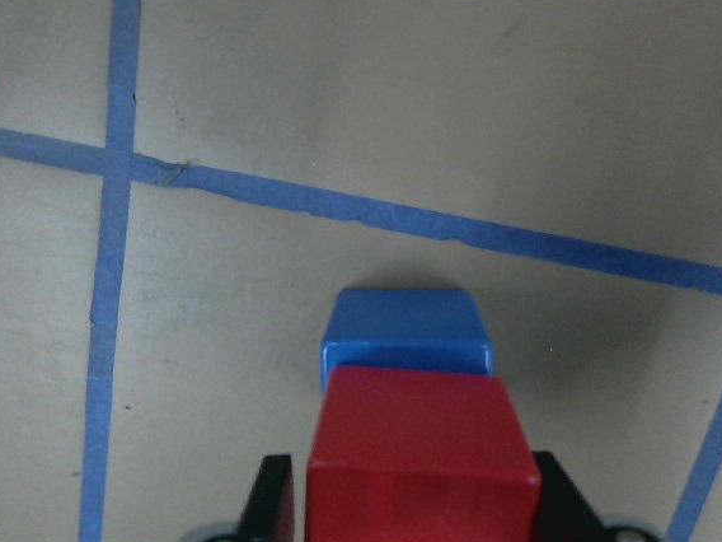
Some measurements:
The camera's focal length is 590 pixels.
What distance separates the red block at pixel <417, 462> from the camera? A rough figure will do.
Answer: About 132 millimetres.
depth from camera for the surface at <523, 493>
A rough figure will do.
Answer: About 131 millimetres.
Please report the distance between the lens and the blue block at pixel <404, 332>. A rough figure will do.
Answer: About 176 millimetres.
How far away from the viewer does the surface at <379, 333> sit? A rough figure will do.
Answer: About 175 millimetres.
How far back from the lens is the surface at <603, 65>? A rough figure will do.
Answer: About 190 millimetres.
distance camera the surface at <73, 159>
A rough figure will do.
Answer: About 207 millimetres.
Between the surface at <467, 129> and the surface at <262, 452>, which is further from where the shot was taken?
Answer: The surface at <262, 452>.
